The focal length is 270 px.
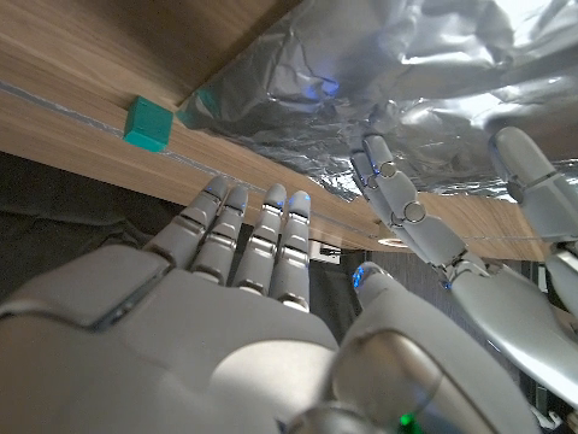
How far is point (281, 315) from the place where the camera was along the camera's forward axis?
7.0 centimetres

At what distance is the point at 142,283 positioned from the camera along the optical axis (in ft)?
0.22

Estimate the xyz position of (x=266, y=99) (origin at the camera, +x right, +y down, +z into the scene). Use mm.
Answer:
(-14, -63, 159)

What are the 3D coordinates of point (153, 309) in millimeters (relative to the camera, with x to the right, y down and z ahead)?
(-32, 20, 60)

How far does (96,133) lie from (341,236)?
0.51 meters

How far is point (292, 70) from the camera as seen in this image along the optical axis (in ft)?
0.45

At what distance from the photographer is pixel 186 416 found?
4.7 centimetres

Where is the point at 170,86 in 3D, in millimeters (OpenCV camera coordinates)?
(-77, -77, 169)

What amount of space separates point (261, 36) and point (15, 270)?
47.6 cm

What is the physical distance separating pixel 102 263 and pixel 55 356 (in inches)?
0.97

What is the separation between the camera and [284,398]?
54 millimetres

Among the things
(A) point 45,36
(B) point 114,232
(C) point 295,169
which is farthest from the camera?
(B) point 114,232

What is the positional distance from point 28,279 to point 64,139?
0.759 ft

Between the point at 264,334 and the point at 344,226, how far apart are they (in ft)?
1.52

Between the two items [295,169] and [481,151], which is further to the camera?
[295,169]

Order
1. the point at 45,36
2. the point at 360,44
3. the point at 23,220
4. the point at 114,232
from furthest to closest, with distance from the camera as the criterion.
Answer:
1. the point at 114,232
2. the point at 23,220
3. the point at 45,36
4. the point at 360,44

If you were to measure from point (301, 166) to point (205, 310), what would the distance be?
200 mm

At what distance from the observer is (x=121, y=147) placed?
0.930 ft

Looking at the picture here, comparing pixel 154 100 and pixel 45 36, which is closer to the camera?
pixel 45 36

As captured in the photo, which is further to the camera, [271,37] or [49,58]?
[49,58]

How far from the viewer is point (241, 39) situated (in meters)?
0.13

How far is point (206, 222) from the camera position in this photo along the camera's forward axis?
0.12 meters

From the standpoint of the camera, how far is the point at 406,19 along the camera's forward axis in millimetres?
106
